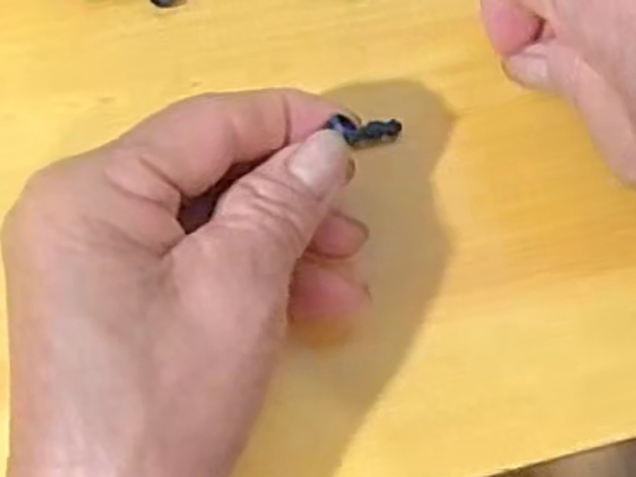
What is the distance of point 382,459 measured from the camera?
257 millimetres

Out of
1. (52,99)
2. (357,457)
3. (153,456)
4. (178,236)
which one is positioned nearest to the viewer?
(153,456)

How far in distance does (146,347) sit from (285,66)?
127mm

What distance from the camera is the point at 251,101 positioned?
23.5cm

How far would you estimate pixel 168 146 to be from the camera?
22.1 centimetres

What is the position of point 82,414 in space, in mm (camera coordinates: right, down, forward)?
(-48, 35, 197)

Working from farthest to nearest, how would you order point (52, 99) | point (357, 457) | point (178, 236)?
point (52, 99)
point (357, 457)
point (178, 236)

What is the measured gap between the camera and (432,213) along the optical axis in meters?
0.28

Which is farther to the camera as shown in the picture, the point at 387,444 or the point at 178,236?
the point at 387,444

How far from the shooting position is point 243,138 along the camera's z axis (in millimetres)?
235

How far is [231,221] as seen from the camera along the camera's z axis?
224 mm

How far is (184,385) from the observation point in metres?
0.20

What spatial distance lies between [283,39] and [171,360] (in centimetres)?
13.6

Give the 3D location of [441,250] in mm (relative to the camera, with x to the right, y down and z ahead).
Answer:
(35, 3, 279)

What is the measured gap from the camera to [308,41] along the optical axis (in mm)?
301

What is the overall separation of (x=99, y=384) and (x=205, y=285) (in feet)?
0.10

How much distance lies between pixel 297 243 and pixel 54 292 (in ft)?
0.19

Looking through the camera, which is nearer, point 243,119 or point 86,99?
point 243,119

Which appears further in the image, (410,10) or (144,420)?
(410,10)

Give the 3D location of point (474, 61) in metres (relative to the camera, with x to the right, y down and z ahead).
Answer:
(0.049, -0.056, 0.304)

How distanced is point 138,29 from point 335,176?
9.7 cm

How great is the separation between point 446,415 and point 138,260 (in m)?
0.10

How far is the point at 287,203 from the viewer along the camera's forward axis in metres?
0.23
